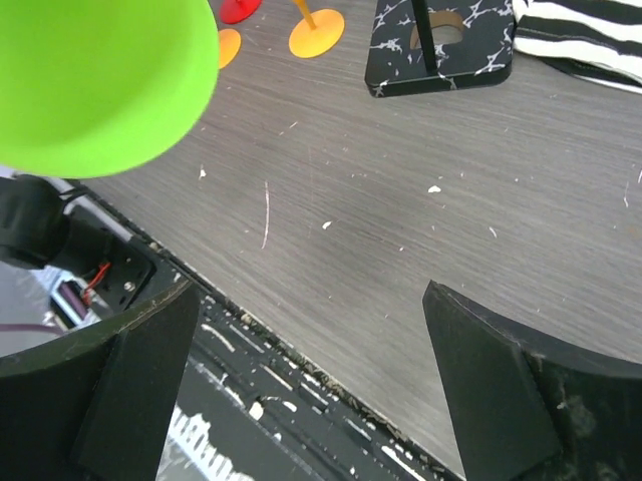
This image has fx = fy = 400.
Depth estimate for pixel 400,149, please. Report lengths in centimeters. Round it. I'd estimate 39 cm.
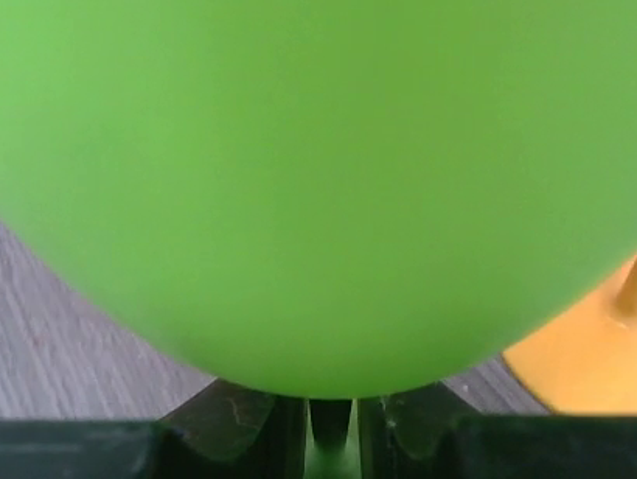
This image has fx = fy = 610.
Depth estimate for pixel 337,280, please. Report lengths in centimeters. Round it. I'd estimate 6 cm.
